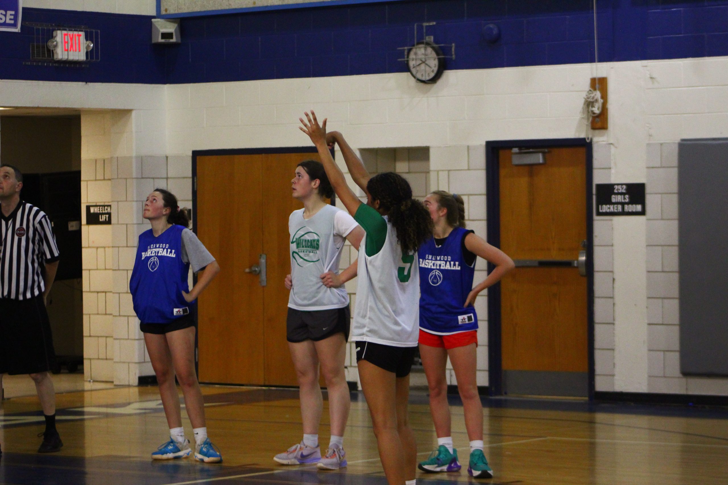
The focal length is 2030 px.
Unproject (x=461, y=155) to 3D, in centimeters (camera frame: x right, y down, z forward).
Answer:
(89, -79, 1844)

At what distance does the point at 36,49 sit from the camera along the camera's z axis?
18953mm

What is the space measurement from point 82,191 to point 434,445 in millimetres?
8595

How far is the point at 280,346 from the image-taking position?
64.6 ft

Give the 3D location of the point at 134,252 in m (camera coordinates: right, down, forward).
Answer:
(-2.29, 0.10, 20.27)

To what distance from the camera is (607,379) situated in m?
17.5

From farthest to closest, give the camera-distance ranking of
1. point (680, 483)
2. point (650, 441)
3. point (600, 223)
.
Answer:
point (600, 223) → point (650, 441) → point (680, 483)

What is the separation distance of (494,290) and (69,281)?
7.42 meters

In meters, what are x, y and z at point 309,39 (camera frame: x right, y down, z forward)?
(-0.52, -1.95, 19.51)

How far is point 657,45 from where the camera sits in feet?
56.3

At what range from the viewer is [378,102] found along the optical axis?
1895 cm

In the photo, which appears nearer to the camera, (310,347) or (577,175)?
(310,347)

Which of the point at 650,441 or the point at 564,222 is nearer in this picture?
the point at 650,441

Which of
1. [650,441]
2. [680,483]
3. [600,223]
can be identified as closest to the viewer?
[680,483]

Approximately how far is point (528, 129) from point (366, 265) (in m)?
9.01

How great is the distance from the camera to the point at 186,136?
2047cm

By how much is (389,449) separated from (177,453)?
396 centimetres

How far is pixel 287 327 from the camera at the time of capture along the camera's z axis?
12.1m

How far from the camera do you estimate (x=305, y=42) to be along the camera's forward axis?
1954 cm

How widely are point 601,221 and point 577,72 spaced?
4.30 ft

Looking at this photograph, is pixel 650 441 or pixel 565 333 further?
pixel 565 333

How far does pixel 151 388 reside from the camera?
65.4 ft

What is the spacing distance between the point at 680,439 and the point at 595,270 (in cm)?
379
